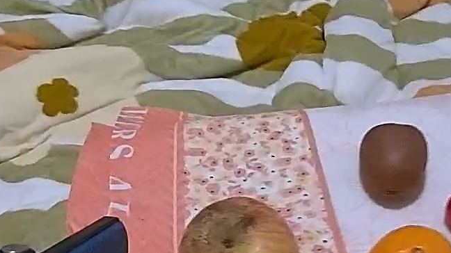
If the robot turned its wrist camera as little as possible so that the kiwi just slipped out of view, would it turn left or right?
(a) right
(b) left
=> (b)
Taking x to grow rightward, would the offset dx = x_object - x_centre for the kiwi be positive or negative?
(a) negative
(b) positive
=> (b)
